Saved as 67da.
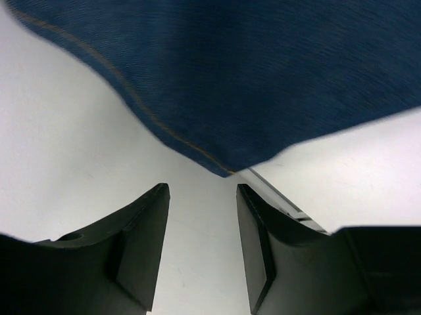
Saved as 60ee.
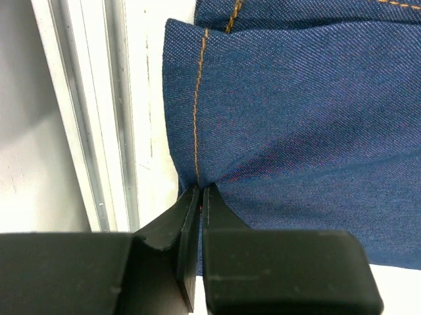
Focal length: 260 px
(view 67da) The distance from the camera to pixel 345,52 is ten centimetres.
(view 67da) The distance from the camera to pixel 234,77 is thirteen centimetres.
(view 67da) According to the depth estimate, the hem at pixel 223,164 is seventeen centimetres from the camera.
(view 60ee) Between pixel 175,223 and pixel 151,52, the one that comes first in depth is pixel 175,223.
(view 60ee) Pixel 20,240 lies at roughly three centimetres from the camera.
